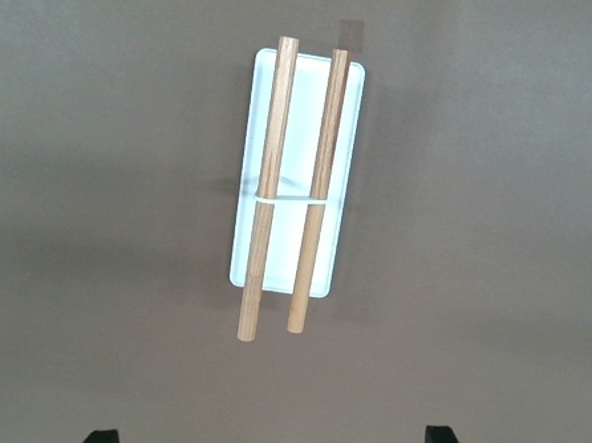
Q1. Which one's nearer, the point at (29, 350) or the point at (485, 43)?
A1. point at (485, 43)

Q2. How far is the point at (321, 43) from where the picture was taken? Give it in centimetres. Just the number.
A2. 50.1

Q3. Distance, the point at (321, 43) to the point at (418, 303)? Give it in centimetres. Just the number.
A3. 28.7

